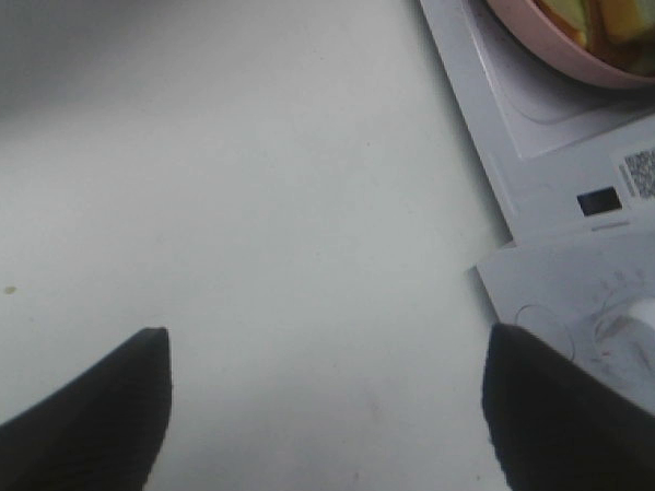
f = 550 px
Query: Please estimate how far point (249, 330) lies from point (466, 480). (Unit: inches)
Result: ~6.0 in
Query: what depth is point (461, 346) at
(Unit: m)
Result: ~0.329 m
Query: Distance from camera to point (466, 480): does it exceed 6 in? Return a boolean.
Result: True
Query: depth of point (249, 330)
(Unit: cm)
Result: ~27.8 cm
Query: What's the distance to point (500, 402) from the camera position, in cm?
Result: ~11.4 cm
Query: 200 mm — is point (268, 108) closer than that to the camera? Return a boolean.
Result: False
